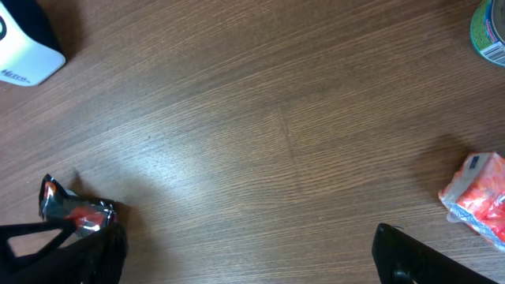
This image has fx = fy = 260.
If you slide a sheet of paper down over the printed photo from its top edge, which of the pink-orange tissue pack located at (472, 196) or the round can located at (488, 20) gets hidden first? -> the round can
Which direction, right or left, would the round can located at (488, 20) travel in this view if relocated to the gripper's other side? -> left
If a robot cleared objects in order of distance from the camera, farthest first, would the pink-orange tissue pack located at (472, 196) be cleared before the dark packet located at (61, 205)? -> no
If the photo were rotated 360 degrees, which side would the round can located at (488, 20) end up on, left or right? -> right
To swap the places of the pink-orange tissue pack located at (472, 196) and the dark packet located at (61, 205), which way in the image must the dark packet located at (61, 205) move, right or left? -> right
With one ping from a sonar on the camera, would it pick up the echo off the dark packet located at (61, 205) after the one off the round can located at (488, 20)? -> yes
